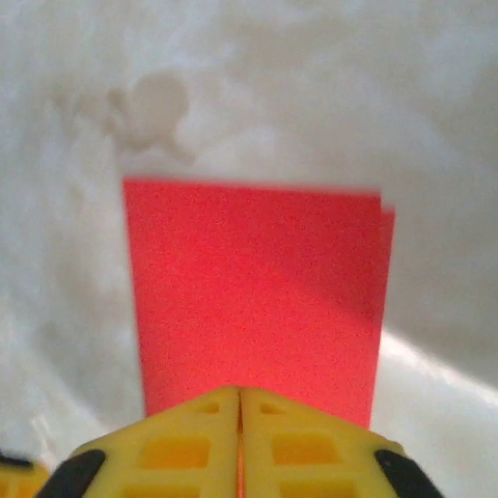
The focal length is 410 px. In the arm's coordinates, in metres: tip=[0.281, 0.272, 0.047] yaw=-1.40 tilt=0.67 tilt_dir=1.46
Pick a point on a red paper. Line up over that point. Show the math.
Red paper: pixel (260, 282)
Where the gripper would land: (315, 345)
Gap right in the image: about -0.020 m
Gap up in the image: about 0.016 m
Image right, in the arm's axes = (cos(yaw), sin(yaw)) = (cos(-1.40), sin(-1.40)) = (0.170, -0.985)
Image up, in the arm's axes = (-sin(yaw), cos(yaw)) = (0.985, 0.170)
Move = gap right * image right + gap up * image up = -0.020 * (0.170, -0.985) + 0.016 * (0.985, 0.170) = (0.012, 0.022) m
New position = tip + move = (0.281, 0.272) + (0.012, 0.022) = (0.293, 0.294) m
Length of the move = sqrt(0.012^2 + 0.022^2) = 0.025 m
Lined up already (within 0.02 m)? 0.025 >= 0.02, so no
